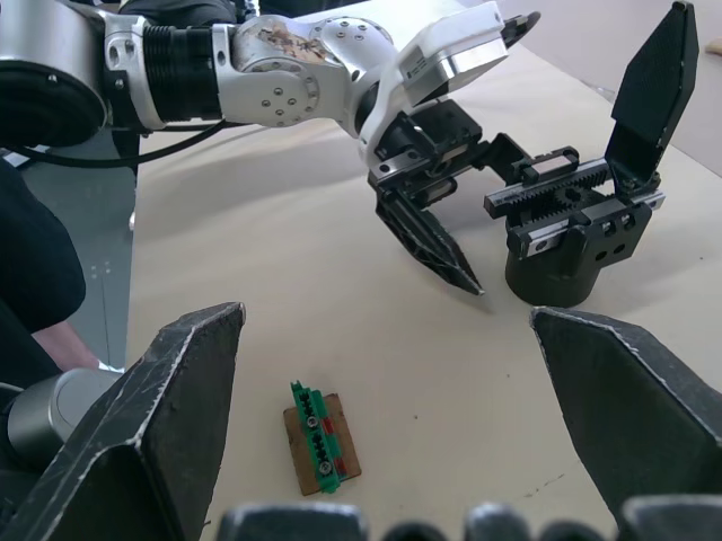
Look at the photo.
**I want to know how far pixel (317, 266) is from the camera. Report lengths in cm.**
It's 27.6 centimetres away.

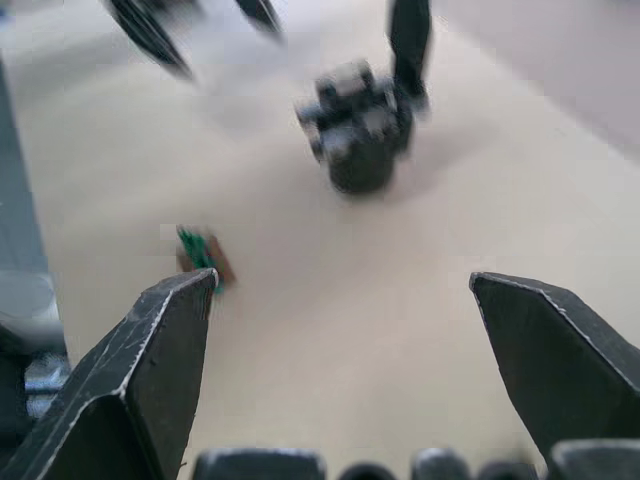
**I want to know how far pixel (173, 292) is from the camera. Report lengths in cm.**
It's 7.5 centimetres away.

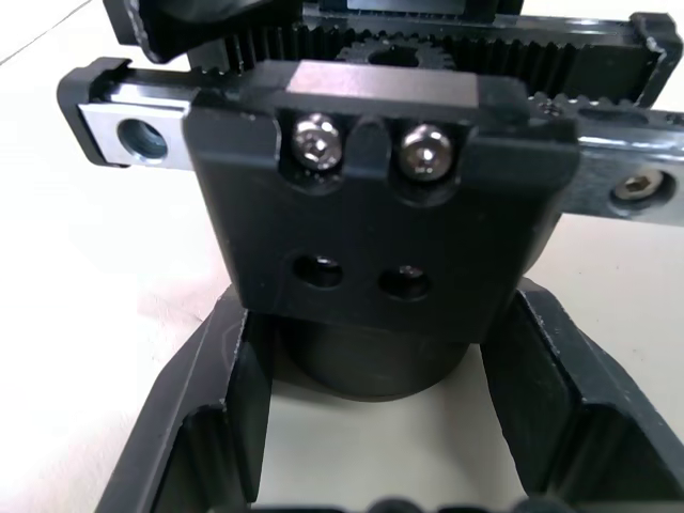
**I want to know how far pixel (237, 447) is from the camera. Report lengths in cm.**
It's 6.2 centimetres away.

